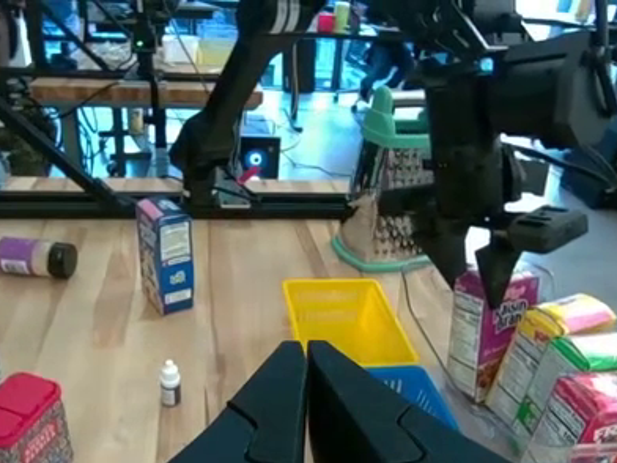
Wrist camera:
Based on the photo, the length of the box near 162,221 is estimated at thirteen centimetres.
Straight-line distance, the box near 162,221 to the red carton near 14,432: twenty-seven centimetres.
Seen from the camera, the yellow tray near 340,312 lies at a depth of sixty centimetres.
Measured from the camera, the red carton near 14,432 is thirty-six centimetres away.
